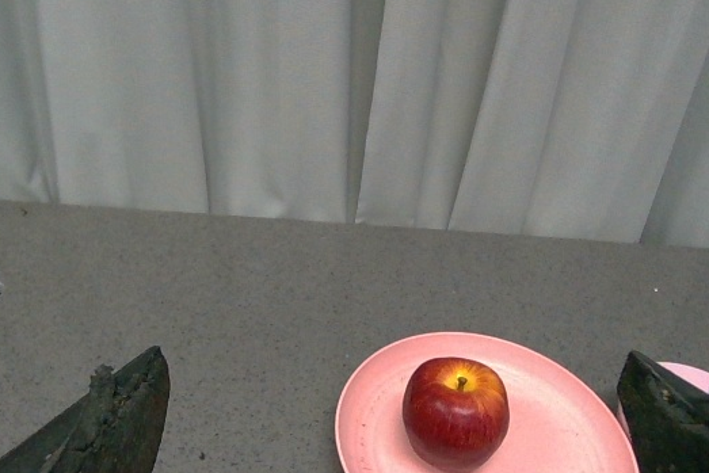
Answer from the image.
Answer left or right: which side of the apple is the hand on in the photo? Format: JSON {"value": "left"}
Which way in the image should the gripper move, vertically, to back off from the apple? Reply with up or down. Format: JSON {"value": "up"}
